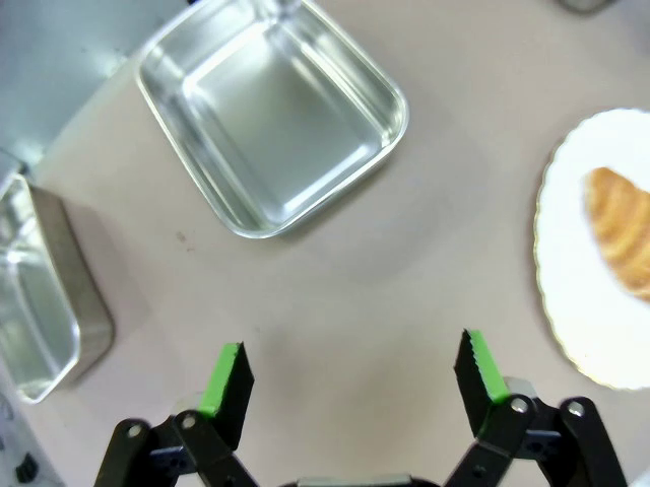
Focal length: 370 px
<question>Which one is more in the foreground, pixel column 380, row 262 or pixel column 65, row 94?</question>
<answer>pixel column 380, row 262</answer>
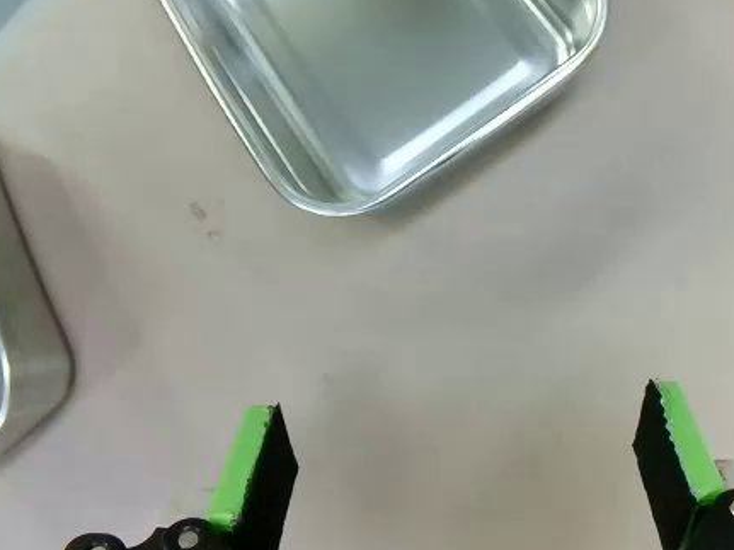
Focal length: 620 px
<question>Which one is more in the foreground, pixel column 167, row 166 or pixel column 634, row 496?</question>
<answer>pixel column 634, row 496</answer>
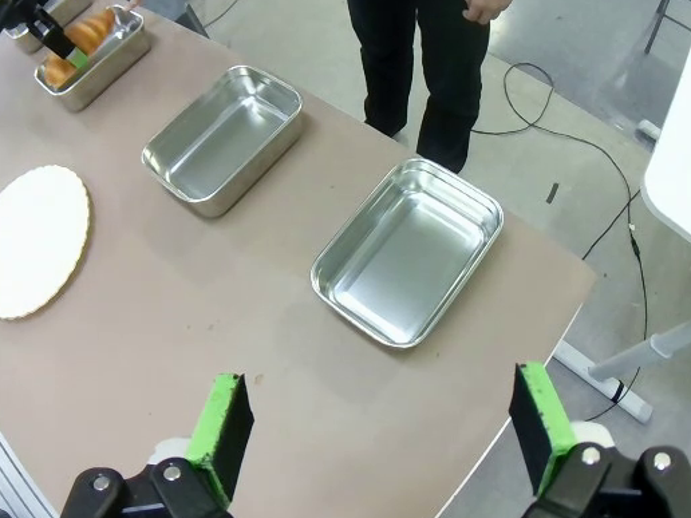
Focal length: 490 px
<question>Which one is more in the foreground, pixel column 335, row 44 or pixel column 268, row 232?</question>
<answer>pixel column 268, row 232</answer>
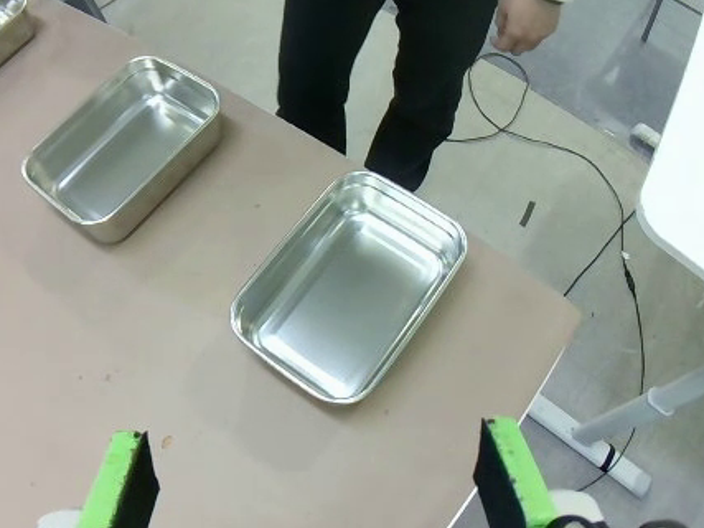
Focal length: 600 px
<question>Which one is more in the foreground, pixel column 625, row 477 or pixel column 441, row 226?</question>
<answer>pixel column 441, row 226</answer>
